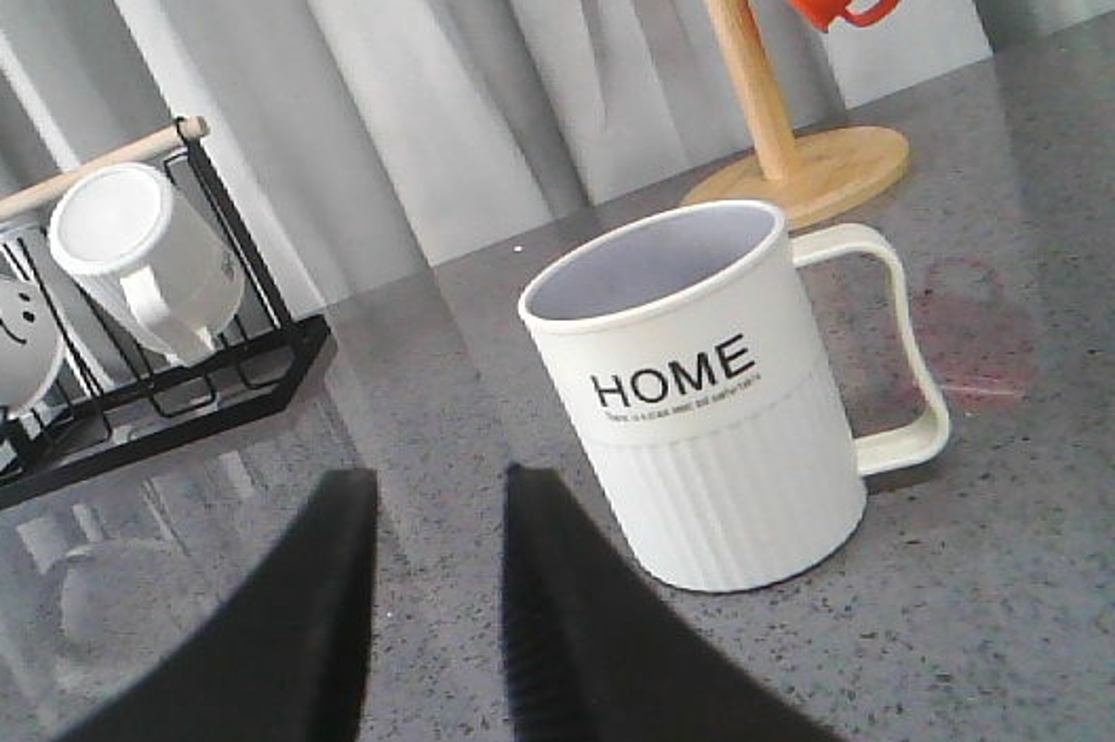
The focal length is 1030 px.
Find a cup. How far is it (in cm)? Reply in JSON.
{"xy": [715, 395], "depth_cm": 28.7}
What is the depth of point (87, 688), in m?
0.420
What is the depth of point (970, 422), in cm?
34.3
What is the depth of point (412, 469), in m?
0.484
